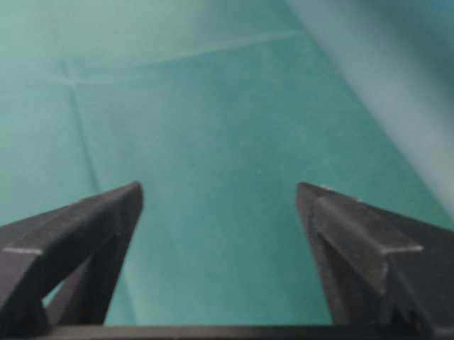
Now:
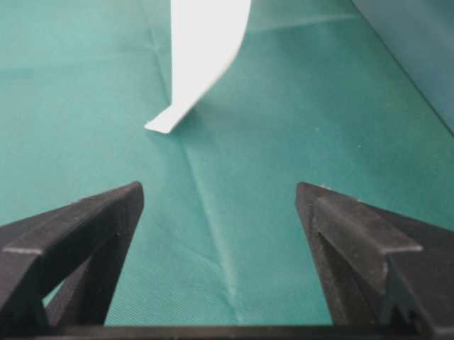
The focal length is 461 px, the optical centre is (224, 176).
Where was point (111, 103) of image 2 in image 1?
[17, 156]
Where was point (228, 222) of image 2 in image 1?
[156, 300]
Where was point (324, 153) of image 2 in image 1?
[268, 200]
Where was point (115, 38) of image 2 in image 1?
[25, 74]
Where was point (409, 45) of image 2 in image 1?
[359, 65]
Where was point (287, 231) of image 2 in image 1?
[226, 304]
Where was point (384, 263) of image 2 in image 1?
on the gripper
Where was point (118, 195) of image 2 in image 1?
on the gripper
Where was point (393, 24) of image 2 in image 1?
[341, 41]
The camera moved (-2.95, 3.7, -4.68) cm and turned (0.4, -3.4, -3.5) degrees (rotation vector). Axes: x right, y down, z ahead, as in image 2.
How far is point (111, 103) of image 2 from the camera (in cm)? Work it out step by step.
Same point in image 1: (17, 156)
Lens distortion: small
Corrected for the turn = (17, 156) rotated by (-0.4, 3.4, 3.5) degrees = (51, 148)
Disparity in x = 51 − 111 = -60 px
Pixels from centre = 51 − 224 = -173 px
Depth = (focal length × move right − pixels from centre × move ahead) ÷ disparity = (461 × (-2.95) − (-173) × (-4.68)) ÷ (-60) = (-1359.95 − 809.64) ÷ (-60) = -2169.59 ÷ (-60) = 36.2 cm
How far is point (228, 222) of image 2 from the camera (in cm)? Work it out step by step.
Same point in image 1: (156, 300)
Lens distortion: small
Corrected for the turn = (156, 300) rotated by (-0.4, 3.4, 3.5) degrees = (176, 299)
Disparity in y = 299 − 222 = 77 px
Pixels from centre = 299 − 176 = 123 px
Depth = (focal length × move down − pixels from centre × move ahead) ÷ disparity = (461 × 3.7 − 123 × (-4.68)) ÷ 77 = (1705.7 − (-575.64)) ÷ 77 = 2281.34 ÷ 77 = 29.6 cm
